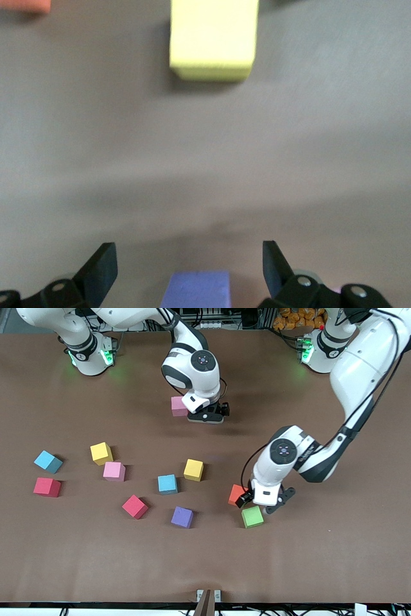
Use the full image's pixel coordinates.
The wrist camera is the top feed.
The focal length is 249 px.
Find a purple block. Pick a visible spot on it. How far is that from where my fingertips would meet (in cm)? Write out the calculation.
Where the fingertips would meet: at (190, 245), depth ≈ 16.4 cm
Purple block: at (196, 289), depth ≈ 21.9 cm
Ahead = object depth - fingertip depth = 21.9 - 16.4 = 5.5 cm
Right of the fingertips ≈ 0.1 cm
Down from the fingertips ≈ 5.9 cm
Distance = √(ahead² + right² + down²) = √(5.5² + 0.1² + 5.9²) = 8.1 cm
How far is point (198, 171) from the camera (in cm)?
24.0
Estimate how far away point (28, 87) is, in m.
0.24
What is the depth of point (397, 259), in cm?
23.4
